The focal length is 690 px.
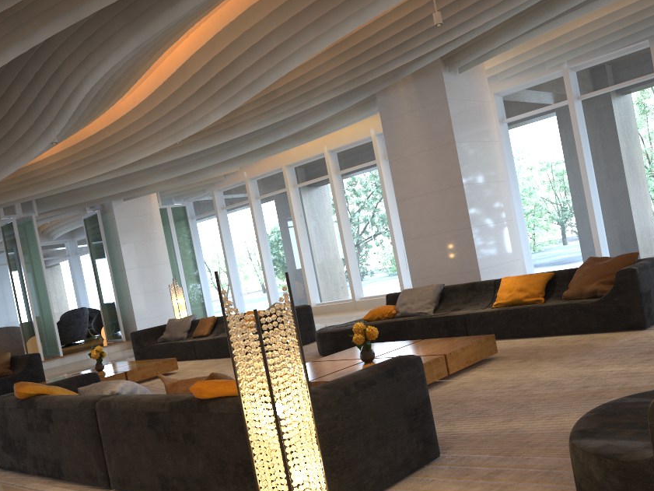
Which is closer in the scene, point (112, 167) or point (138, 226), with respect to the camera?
point (112, 167)

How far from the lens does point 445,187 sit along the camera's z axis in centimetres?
1011

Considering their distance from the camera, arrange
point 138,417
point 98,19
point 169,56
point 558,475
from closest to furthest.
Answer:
point 558,475, point 138,417, point 98,19, point 169,56

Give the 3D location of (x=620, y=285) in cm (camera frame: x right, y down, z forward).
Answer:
(266, 36, 619)

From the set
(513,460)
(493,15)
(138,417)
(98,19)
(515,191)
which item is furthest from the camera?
(515,191)

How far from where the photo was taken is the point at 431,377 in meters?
5.41

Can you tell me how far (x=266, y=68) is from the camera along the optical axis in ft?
28.0

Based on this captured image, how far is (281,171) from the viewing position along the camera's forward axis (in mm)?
16328

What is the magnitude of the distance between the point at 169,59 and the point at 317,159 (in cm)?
670

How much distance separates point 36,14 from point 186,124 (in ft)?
15.1

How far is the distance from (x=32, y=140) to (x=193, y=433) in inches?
301

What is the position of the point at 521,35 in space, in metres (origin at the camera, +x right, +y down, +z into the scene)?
(2.56, -2.76, 9.12)

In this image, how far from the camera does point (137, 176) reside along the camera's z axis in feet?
48.4

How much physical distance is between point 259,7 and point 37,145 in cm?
455

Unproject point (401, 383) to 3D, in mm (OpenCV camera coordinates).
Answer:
(377, 695, 3449)

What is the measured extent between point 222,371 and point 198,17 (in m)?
4.30

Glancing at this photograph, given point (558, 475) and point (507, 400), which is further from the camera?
point (507, 400)

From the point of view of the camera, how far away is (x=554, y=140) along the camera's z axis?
1167cm

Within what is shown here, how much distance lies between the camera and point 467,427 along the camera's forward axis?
409cm

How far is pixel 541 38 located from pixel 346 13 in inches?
188

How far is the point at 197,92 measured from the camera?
32.2 feet

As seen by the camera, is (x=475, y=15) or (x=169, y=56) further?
(x=169, y=56)

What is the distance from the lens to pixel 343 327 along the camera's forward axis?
839cm
